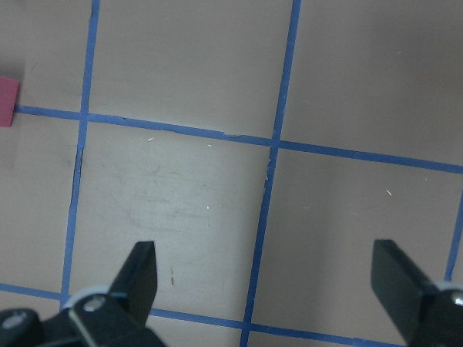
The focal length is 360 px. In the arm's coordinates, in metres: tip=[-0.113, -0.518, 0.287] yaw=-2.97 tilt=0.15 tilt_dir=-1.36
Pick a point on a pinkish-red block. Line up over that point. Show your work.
Pinkish-red block: at (1, 89)
Spot straight below the gripper: (253, 178)
Gap right in the image ≈ -0.293 m
Gap up in the image ≈ 0.111 m
Image right, in the arm's axes = (cos(yaw), sin(yaw)) = (cos(-2.97), sin(-2.97)) = (-0.985, -0.171)
Image up, in the arm's axes = (-sin(yaw), cos(yaw)) = (0.171, -0.985)
Move = gap right × image right + gap up × image up = -0.293 × (-0.985, -0.171) + 0.111 × (0.171, -0.985) = (0.308, -0.059) m
Target = tip + move = (-0.113, -0.518) + (0.308, -0.059) = (0.195, -0.577) m
Length of the move = √(0.308² + (-0.059)²) = 0.314 m
Already lined up (within 0.02 m)? 0.314 ≥ 0.02, so no
